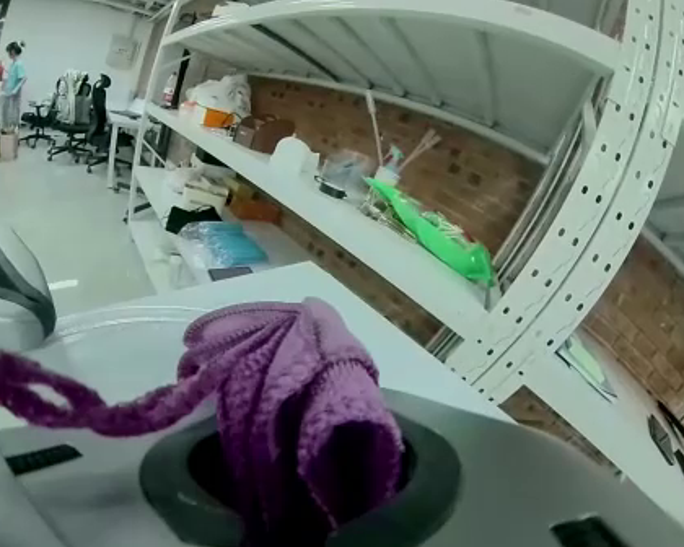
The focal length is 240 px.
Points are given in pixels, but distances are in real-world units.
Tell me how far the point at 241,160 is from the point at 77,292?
1310 mm

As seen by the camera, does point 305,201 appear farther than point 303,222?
No

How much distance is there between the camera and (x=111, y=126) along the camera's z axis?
6.284 feet

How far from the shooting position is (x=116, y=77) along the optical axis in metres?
2.64

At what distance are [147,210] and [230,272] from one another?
1409 millimetres

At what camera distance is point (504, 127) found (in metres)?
0.69

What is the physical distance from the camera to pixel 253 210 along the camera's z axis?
4.298ft

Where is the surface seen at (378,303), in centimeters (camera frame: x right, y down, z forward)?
(17.5, 14.3, 117.2)

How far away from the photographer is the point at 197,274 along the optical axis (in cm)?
76.7

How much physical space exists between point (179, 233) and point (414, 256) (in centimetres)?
90.5

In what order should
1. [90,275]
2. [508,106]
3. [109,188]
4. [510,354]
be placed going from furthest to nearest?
[109,188]
[90,275]
[508,106]
[510,354]

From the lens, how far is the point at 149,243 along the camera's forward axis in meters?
1.25

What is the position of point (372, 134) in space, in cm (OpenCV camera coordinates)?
(15.1, -63.3, 103.3)

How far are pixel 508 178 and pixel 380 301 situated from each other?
74.1 centimetres

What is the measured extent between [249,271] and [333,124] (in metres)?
0.84

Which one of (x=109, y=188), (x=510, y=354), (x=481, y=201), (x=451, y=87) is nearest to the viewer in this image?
(x=510, y=354)

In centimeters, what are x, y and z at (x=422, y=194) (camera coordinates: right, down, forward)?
(33.6, -32.0, 97.4)

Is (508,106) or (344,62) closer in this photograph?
(508,106)

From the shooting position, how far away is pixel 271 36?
2.049ft

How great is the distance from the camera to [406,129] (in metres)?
0.95

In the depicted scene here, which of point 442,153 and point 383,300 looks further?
point 383,300

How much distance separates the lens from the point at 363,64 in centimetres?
70.1

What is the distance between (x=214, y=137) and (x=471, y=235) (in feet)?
3.17
